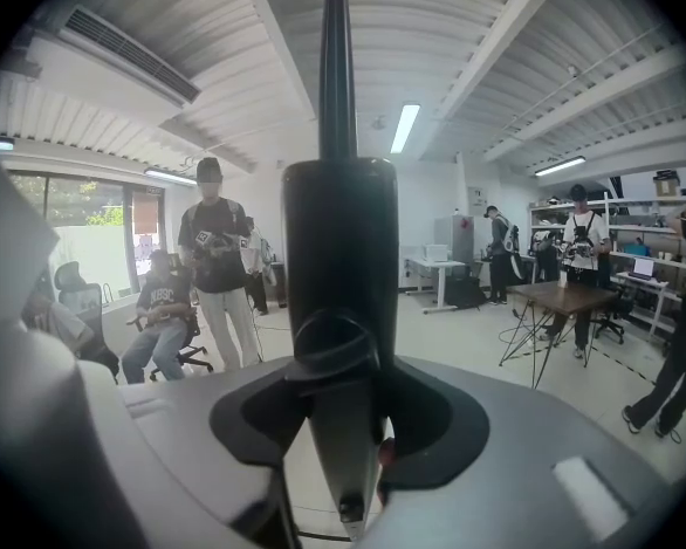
From this vantage point, how far off is the surface at 448,255 (meters)? Answer in a sentence. The depth of the surface at 448,255 is 2.41 m.
From this vantage point, how far off is the surface at 272,340 (meters)? Answer in a sentence. The depth of the surface at 272,340 is 1.95 m.
From this vantage point, how far off is the surface at 479,164 (meters)? Answer in a sentence. The depth of the surface at 479,164 is 2.55 m.
From this vantage point, how far off is the surface at 465,204 (meters)? Answer in a sentence. The depth of the surface at 465,204 is 2.76 m.
